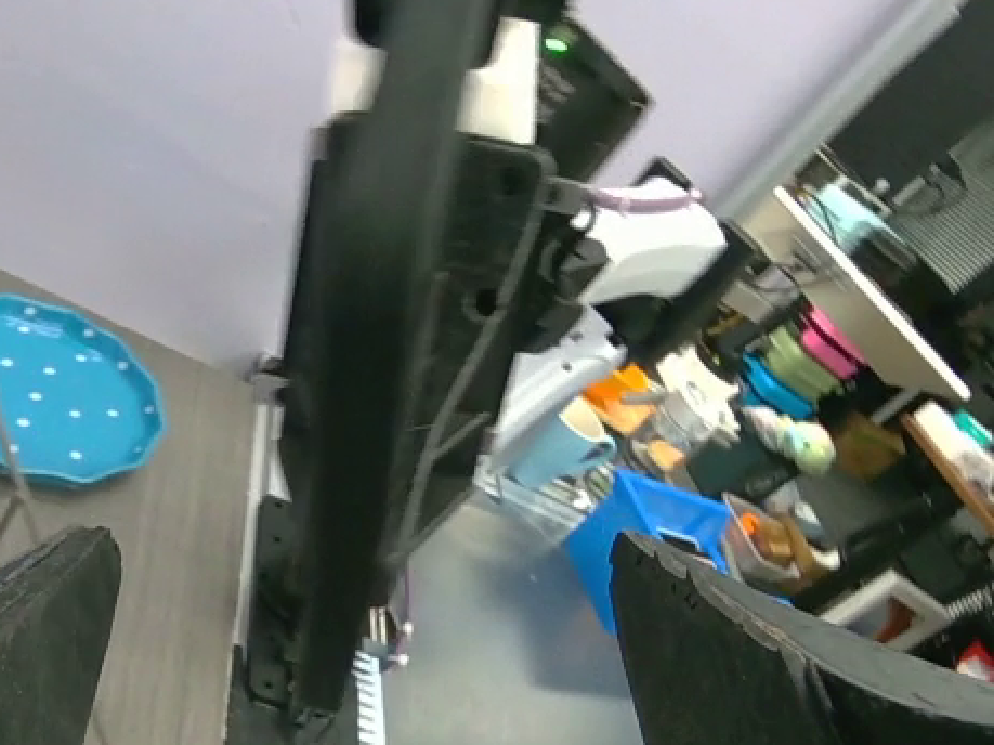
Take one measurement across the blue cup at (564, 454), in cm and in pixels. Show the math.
Real size ≈ 11.3 cm
Endpoints: (529, 486), (599, 423)
Size in the image = √((599 - 529)² + (486 - 423)²) = 94 px
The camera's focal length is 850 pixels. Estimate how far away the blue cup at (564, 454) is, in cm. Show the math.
Distance = focal length · real size / size in the image = 850 · 11.3 / 94 = 102.2 cm
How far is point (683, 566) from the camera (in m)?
0.119
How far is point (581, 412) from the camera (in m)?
1.014
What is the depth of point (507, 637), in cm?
80.9
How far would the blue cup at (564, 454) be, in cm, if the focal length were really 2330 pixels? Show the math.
Distance = focal length · real size / size in the image = 2330 · 11.3 / 94 = 280.1 cm
